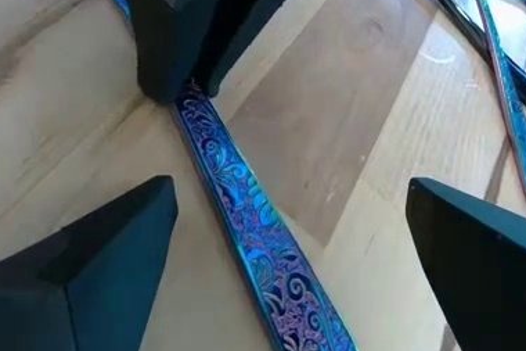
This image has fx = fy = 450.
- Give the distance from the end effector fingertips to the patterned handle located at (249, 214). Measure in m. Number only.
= 0.011
